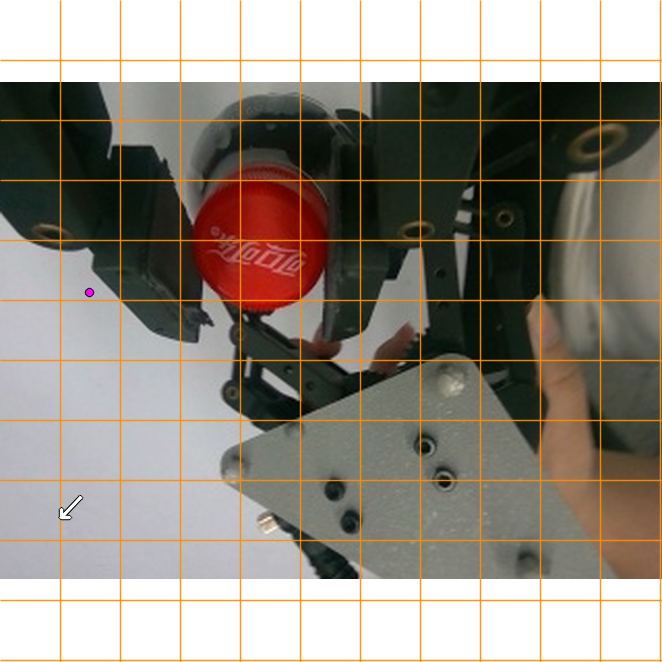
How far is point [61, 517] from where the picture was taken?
38 cm.
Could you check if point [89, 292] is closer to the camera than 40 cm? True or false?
True
